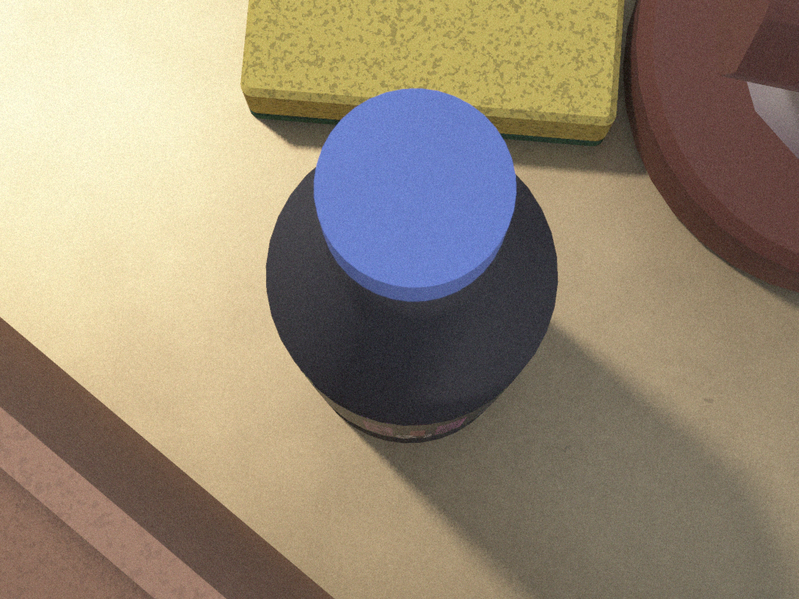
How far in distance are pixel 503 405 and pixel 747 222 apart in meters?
0.087

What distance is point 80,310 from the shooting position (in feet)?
1.542

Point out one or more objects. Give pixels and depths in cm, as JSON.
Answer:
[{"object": "bottle", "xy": [412, 267], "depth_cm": 23.8}]

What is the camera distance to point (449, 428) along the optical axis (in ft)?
1.327

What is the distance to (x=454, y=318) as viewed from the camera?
28.7cm

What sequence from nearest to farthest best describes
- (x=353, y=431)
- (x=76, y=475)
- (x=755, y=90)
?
1. (x=76, y=475)
2. (x=755, y=90)
3. (x=353, y=431)

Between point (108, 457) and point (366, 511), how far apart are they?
12.4 centimetres

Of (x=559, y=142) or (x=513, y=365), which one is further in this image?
(x=559, y=142)

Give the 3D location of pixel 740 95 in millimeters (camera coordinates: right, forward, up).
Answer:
(93, 441, 56)

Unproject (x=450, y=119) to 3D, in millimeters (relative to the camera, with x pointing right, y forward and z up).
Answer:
(8, 241, 27)

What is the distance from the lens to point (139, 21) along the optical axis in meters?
0.481

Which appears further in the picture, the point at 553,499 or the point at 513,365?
the point at 553,499

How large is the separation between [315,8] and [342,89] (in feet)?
0.080

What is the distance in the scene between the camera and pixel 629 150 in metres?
0.475

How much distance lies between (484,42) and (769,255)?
0.321 ft

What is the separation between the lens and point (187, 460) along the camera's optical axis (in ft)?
1.524

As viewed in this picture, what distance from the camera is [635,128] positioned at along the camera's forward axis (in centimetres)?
46.5

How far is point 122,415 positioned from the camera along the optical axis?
1.530 feet
